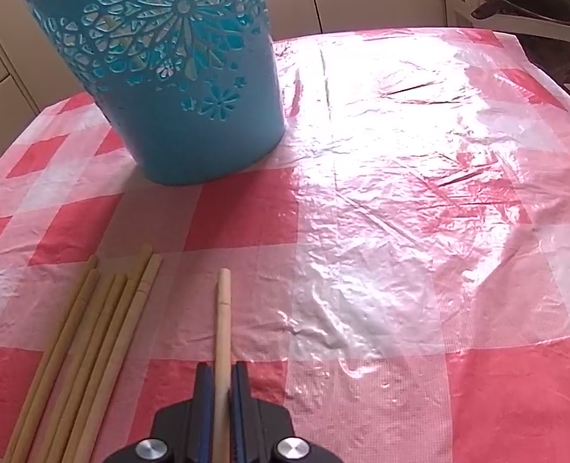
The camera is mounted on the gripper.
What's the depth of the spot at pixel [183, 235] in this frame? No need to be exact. about 18 cm
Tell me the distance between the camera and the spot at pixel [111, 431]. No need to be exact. about 12 cm
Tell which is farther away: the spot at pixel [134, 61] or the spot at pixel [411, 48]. the spot at pixel [411, 48]
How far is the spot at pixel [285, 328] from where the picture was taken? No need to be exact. about 14 cm
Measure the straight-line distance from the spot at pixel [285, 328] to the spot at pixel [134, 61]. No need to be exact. about 13 cm
